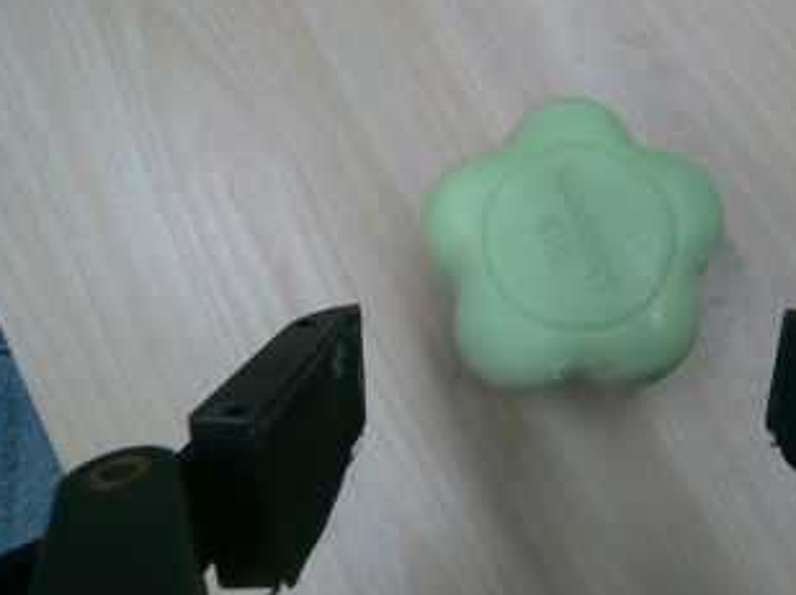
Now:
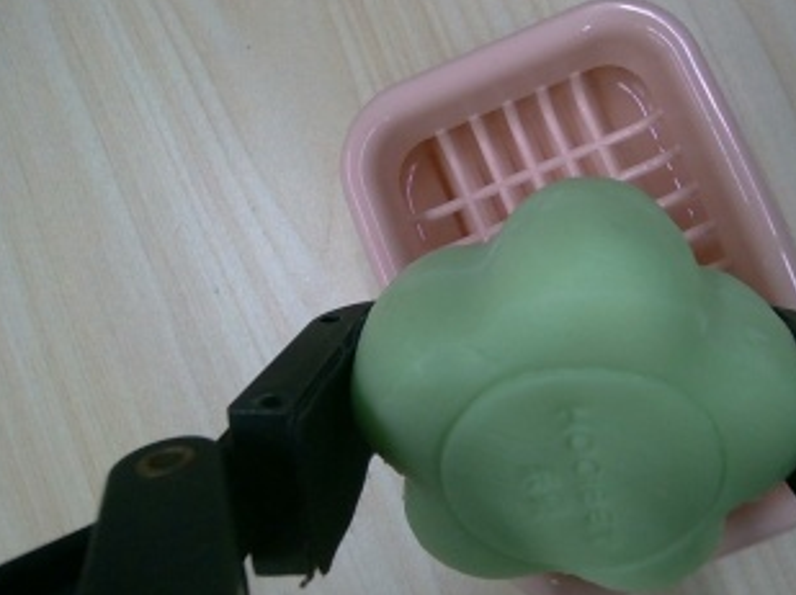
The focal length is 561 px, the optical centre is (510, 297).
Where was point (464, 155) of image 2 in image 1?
out of view
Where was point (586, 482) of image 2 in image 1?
moved
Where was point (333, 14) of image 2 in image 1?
out of view
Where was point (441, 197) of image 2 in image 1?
out of view
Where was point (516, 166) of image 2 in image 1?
out of view
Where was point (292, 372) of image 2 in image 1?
on the gripper
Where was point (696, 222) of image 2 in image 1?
out of view
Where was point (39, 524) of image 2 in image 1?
out of view
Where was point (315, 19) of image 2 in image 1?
out of view
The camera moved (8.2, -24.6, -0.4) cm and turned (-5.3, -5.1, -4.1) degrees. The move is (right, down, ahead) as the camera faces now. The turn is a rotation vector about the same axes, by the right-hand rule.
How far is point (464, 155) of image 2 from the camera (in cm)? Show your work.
Match in image 1: out of view, so can't triangulate
Estimated depth ≈ 14.1 cm
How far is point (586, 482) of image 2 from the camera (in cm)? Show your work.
Match in image 1: it moved, so can't triangulate
Estimated depth ≈ 6.6 cm
